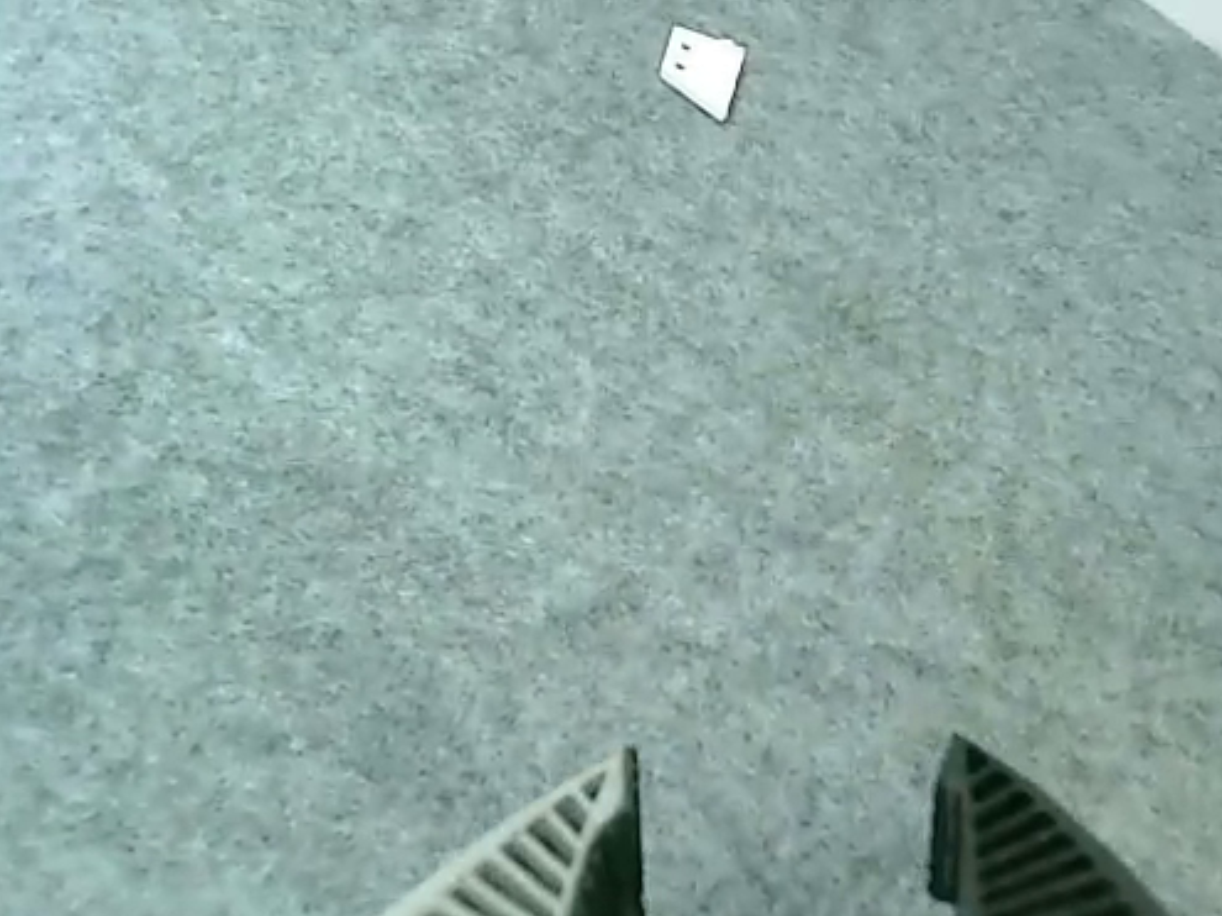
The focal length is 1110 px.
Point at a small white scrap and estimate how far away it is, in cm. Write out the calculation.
Position in the image: (702, 65)
Endpoints: (661, 62), (735, 83)
Apparent span = sqrt((735 - 661)**2 + (83 - 62)**2) = 77 px
True span ~ 2.0 cm
Distance = focal length * true span / apparent span = 1110 * 2.0 / 77 = 28.8 cm
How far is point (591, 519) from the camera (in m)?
0.22
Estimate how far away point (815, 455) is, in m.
0.25
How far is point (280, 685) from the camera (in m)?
0.19
